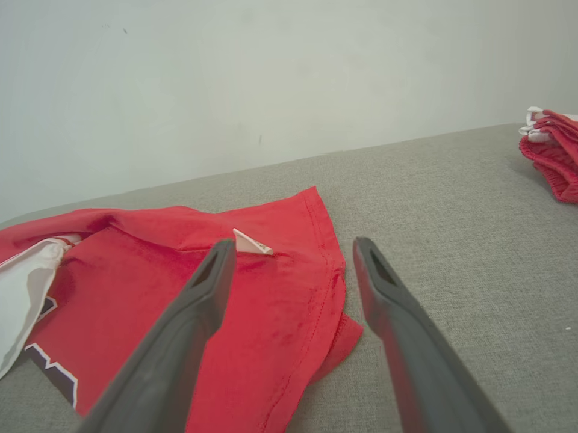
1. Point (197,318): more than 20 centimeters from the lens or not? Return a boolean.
false
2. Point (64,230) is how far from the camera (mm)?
268
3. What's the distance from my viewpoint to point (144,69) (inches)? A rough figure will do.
23
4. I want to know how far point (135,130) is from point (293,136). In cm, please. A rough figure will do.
34
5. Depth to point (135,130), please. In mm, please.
647
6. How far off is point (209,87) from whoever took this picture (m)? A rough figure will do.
0.59
